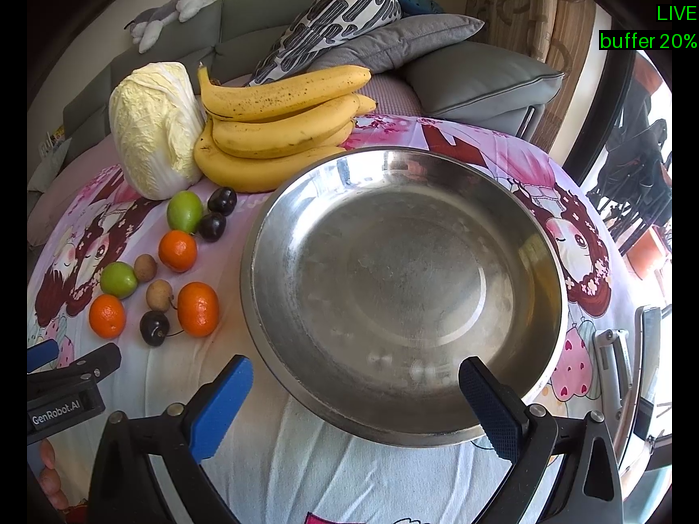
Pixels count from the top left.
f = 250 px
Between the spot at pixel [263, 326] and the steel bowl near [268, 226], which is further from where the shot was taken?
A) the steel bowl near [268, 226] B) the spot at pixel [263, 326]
A
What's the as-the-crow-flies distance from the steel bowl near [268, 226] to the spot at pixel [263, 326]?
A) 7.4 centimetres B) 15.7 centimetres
A
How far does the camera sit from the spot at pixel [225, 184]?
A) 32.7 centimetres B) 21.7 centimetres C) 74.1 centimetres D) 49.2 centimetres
B
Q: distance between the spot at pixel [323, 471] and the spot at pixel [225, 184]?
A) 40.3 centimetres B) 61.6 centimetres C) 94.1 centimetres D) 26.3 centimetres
D
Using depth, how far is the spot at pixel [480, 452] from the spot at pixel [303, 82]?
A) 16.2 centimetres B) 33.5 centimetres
B
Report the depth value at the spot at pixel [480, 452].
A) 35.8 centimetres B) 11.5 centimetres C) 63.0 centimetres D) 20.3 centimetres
B
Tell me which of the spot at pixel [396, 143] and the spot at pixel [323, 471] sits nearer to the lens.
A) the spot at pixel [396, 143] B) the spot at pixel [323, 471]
B
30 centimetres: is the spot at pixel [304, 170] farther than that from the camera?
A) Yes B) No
B
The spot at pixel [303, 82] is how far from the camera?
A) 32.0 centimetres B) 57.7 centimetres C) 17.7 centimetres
C
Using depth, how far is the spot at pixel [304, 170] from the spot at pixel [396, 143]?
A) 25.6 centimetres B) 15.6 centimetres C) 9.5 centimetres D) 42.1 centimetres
B
